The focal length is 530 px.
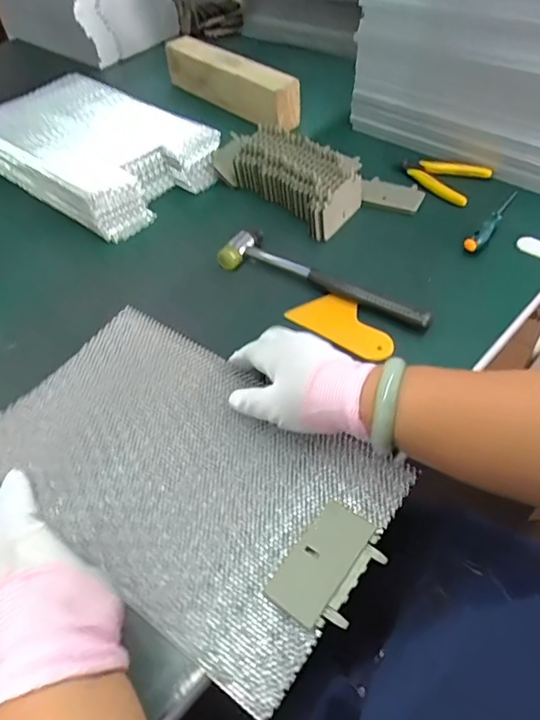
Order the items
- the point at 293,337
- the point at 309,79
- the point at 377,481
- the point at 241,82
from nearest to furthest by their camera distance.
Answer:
the point at 377,481, the point at 293,337, the point at 241,82, the point at 309,79

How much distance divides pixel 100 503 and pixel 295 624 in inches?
7.08

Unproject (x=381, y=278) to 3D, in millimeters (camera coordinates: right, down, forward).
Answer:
(150, -110, 714)

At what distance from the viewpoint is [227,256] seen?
58.2 cm

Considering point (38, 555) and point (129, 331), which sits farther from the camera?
point (129, 331)

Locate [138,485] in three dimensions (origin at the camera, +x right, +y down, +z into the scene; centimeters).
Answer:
(-10.7, 10.2, 43.0)

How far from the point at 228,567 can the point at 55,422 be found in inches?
8.31

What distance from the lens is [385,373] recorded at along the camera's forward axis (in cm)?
39.2

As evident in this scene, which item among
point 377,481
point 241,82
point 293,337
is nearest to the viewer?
point 377,481

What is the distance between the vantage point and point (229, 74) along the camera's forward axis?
79.1 cm

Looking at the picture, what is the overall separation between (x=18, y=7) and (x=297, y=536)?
117.1cm

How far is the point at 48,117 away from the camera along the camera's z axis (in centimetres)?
74.8

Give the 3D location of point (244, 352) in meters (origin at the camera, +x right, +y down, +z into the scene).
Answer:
(-0.022, -0.007, 0.456)

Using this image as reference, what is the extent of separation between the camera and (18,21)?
1.087 m

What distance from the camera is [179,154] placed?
672 millimetres

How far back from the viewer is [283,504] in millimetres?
408

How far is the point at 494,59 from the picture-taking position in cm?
57.9

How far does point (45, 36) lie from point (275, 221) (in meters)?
0.705

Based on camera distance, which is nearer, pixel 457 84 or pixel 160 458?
pixel 160 458

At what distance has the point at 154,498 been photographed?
42.1 cm

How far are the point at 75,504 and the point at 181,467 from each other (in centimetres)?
8.8

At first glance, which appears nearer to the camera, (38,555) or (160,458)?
(38,555)

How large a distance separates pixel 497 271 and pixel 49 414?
507 mm
